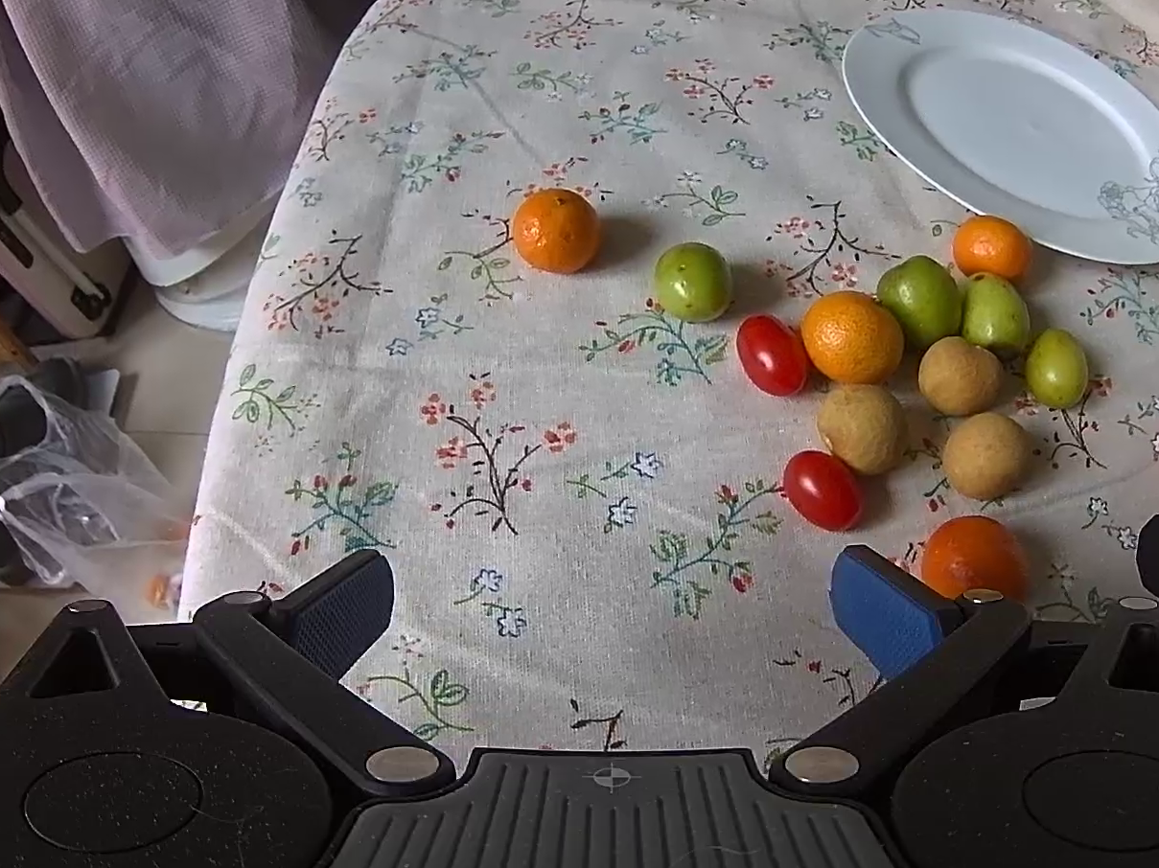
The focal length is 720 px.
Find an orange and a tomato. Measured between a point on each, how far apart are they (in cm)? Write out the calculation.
Orange: at (854, 342), depth ≈ 21.8 cm
Tomato: at (775, 359), depth ≈ 22.9 cm
Gap in the image plane ≈ 2.4 cm
Depth gap = 22.9 − 21.8 = 1.1 cm
Straight-line distance = √(gap in the image plane² + depth gap²) = √(2.4² + 1.1²) = 2.6 cm
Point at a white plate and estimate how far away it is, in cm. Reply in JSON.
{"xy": [998, 113], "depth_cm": 30.7}
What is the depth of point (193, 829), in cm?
4.5
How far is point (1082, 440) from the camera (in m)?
0.217
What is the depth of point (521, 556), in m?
0.211
